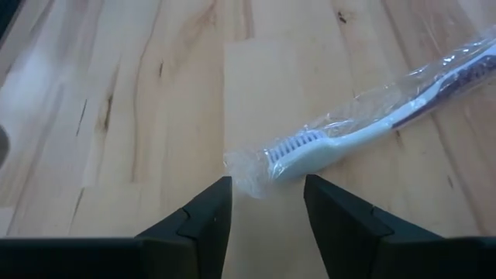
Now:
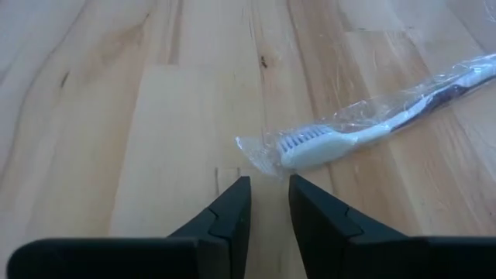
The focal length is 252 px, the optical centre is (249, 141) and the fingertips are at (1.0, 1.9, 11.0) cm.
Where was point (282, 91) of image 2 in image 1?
[366, 45]
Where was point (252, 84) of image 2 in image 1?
[332, 43]
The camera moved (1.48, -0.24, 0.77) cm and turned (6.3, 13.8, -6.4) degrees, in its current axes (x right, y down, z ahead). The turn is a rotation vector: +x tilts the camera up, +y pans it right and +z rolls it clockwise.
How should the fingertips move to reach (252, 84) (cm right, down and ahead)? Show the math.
Same point in image 1: (332, 43)
Lens distortion: small
With the camera's turn undone = (332, 43) rotated by (-6.3, -13.8, 6.4) degrees = (275, 83)
Parallax in x = 275 − 252 = 23 px
Pixels from centre = 275 − 249 = 26 px
Depth = (focal length × move right − pixels from centre × move ahead) / parallax = (252 × 1.48 − 26 × 0.77) / 23 = (372.96 − 20.02) / 23 = 352.94 / 23 = 15.3 cm
Right of the camera = (x − centre x) × depth / focal length = (252 − 249) × 15.3 / 252 = 0.2 cm
Down from the camera = (y − centre y) × depth / focal length = (84 − 141) × 15.3 / 252 = -3.5 cm
From the fingertips = (right, down, depth) − fingertips = (0.2, -3.5, 15.3) − (1.0, 1.9, 11.0) = (-0.8, -5.4, 4.3) cm
Between the fingers? no
